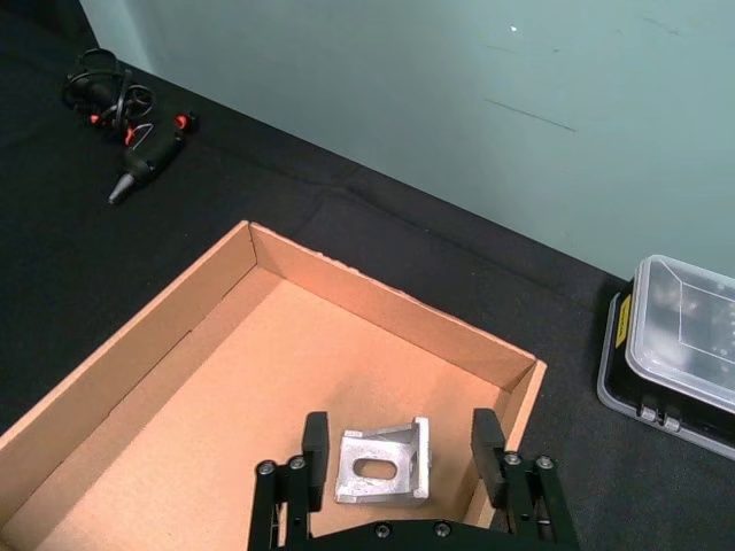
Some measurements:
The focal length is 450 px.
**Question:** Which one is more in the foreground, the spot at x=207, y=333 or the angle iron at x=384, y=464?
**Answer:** The angle iron at x=384, y=464

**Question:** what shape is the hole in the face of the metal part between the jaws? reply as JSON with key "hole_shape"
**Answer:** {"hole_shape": "elongated slot"}

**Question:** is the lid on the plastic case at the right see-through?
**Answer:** yes, it's clear

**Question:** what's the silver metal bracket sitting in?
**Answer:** an open cardboard box

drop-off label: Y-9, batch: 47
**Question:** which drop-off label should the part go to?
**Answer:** Y-9

